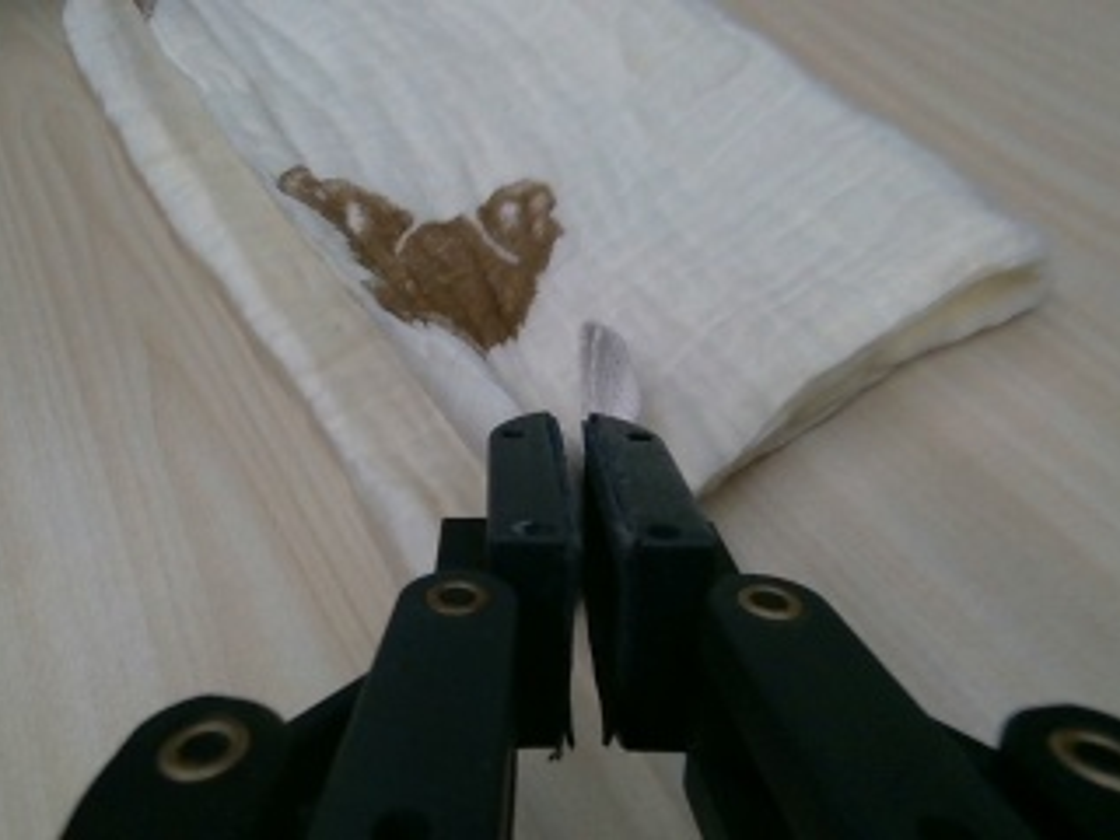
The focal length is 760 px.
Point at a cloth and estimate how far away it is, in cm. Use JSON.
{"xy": [547, 166], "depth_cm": 18.9}
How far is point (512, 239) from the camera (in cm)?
17.3
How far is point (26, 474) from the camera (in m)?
0.16
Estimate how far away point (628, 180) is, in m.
0.18
